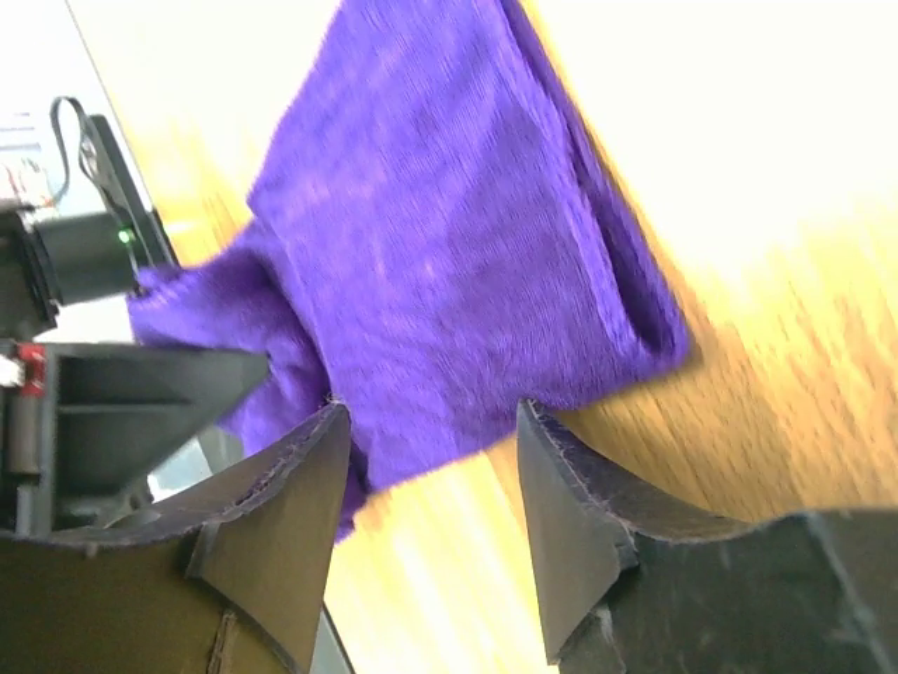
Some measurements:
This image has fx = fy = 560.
my fingertips and the purple cloth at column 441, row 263, less than 6 cm apart? (yes/no) -> Yes
